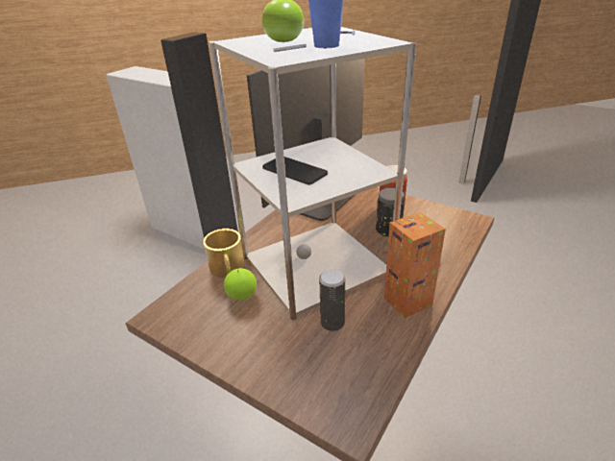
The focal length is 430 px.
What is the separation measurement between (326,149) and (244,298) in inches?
15.90

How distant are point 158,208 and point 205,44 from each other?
1.090m

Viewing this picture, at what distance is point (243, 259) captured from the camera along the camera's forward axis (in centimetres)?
110.2

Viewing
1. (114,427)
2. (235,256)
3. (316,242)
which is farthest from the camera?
(114,427)

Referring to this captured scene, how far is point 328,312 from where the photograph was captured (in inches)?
34.59

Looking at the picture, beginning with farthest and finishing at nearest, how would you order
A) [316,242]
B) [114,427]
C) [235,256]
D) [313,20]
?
[114,427]
[316,242]
[235,256]
[313,20]

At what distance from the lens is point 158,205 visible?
2.649 meters

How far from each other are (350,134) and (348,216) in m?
0.305

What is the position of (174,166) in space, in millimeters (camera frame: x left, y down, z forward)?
(732, -351, 2353)

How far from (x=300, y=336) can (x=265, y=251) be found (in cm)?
30.7

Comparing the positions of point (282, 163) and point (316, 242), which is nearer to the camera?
point (282, 163)

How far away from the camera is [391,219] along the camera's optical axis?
1.149m

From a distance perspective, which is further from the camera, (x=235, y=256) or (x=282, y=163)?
(x=235, y=256)

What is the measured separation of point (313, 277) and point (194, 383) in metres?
1.062

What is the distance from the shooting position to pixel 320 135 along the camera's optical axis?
1216 millimetres

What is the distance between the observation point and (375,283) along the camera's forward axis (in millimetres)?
1031

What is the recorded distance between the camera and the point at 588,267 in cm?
232.3

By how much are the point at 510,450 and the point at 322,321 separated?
1.105 metres

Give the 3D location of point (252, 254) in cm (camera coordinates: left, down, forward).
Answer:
(14.7, 6.3, 113.2)

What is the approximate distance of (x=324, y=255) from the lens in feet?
3.650

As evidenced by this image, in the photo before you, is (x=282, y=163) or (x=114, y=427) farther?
(x=114, y=427)

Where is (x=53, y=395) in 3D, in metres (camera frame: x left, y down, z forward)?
(1.065, 0.691, 1.800)

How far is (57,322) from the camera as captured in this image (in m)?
2.153
